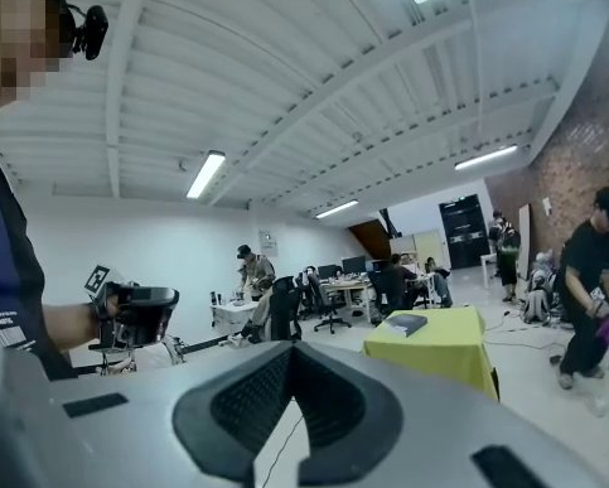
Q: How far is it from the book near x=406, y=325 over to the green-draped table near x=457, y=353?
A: roughly 0.33 metres
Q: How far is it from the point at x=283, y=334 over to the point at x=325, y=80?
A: roughly 2.70 metres
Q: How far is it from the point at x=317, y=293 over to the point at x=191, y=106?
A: roughly 3.28 metres
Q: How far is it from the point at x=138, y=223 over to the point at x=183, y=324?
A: roughly 1.93 metres
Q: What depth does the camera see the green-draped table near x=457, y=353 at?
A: roughly 0.67 metres
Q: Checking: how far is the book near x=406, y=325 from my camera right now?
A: roughly 0.97 metres
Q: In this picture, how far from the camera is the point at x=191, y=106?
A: roughly 1.55 metres
